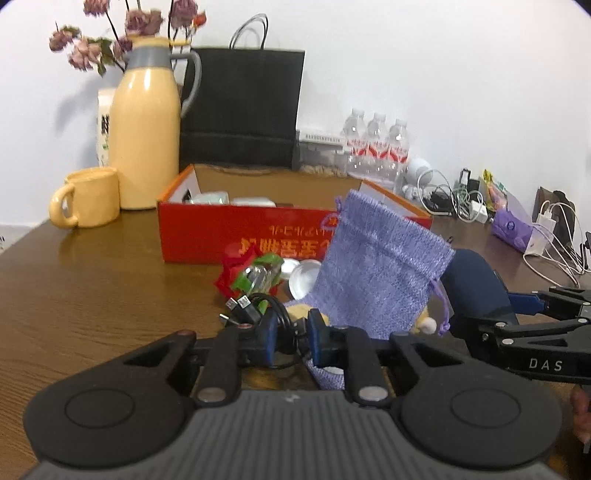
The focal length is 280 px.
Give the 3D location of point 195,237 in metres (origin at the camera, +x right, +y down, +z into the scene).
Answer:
(-0.103, -0.010, 0.278)

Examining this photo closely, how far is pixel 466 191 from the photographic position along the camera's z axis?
26.97 inches

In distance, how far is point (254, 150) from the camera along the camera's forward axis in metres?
0.557

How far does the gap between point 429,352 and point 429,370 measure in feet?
0.053

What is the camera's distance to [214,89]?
1.633ft

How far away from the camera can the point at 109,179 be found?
34.6cm

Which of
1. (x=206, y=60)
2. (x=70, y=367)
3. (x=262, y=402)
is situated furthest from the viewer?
(x=206, y=60)

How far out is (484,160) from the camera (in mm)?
745

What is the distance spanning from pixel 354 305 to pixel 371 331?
24 millimetres

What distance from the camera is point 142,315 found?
203 mm

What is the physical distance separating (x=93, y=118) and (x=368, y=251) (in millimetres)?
782

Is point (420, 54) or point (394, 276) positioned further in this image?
point (420, 54)

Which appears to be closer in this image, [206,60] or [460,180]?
[206,60]

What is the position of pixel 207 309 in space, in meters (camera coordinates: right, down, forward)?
(-0.074, 0.054, 0.226)

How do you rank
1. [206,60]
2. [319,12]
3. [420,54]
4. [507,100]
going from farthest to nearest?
[507,100] > [420,54] > [319,12] > [206,60]

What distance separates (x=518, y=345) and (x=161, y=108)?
527 millimetres

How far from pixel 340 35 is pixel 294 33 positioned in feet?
0.399

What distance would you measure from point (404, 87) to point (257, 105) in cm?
42.5

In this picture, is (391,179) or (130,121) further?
(391,179)

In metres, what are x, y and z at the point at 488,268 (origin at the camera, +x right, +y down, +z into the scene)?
(0.169, 0.019, 0.195)

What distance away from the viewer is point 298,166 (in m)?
0.597

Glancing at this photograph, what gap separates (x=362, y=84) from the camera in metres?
0.619

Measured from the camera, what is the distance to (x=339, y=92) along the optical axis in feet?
2.049
